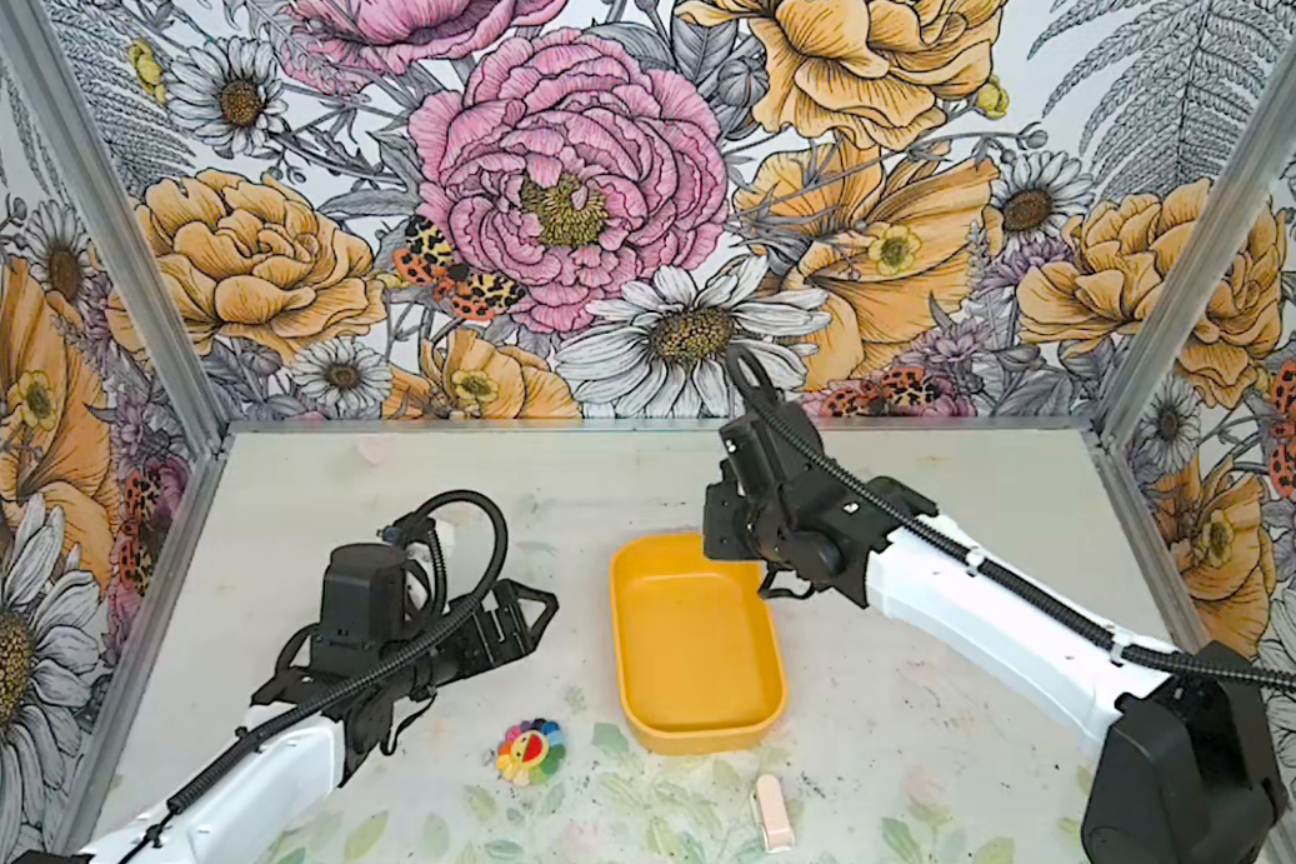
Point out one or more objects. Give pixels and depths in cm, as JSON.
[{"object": "colourful round toy", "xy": [530, 753], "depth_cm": 93.1}, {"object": "pink small tube", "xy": [772, 812], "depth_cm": 88.1}]
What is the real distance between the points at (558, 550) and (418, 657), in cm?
48.9
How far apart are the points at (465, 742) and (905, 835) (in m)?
0.436
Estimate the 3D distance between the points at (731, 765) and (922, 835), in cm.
18.9
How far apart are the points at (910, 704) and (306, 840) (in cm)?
61.2
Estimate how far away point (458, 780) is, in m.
0.930
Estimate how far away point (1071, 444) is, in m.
1.244
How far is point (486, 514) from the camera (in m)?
0.727
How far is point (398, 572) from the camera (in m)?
0.700
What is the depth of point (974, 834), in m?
0.899
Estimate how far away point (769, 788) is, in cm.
88.7
